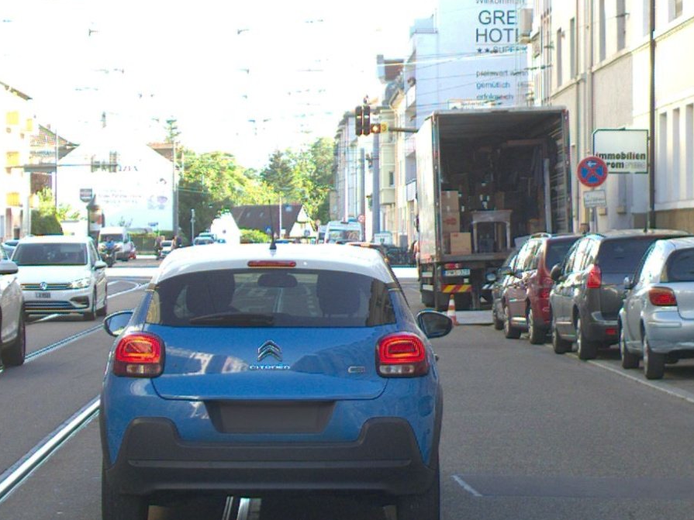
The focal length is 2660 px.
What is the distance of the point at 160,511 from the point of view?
12987 millimetres

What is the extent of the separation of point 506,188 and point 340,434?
153 ft

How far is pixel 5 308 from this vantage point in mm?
29043

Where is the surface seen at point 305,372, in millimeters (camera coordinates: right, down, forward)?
(-198, 524, 12482)

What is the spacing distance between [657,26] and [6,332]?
30.7 metres

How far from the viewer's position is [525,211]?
169ft

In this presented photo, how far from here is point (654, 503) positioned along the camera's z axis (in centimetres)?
1572

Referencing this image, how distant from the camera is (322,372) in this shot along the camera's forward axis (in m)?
12.5

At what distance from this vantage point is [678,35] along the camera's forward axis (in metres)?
53.7

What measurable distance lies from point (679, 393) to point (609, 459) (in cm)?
832

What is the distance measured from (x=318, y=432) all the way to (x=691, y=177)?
41090 millimetres

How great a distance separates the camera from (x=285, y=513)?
12755mm

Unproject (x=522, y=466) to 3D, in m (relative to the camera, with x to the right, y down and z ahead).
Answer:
(1.18, 1.38, 17.88)

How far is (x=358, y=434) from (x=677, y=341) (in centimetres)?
1608

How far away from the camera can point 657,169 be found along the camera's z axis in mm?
54610

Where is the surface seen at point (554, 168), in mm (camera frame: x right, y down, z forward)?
(4121, -1805, 52694)

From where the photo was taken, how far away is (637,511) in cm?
1528

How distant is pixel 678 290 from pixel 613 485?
460 inches
